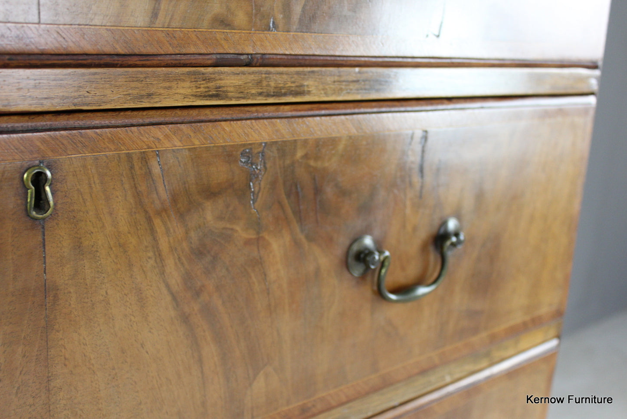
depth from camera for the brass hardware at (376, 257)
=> 47.5 cm
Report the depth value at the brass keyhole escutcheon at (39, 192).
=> 37.7 cm
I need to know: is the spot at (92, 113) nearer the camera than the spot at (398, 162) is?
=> Yes
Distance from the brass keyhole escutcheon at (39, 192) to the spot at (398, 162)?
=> 23.2 cm
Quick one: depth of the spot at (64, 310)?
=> 39.3 cm
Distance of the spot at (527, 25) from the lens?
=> 52.1 cm
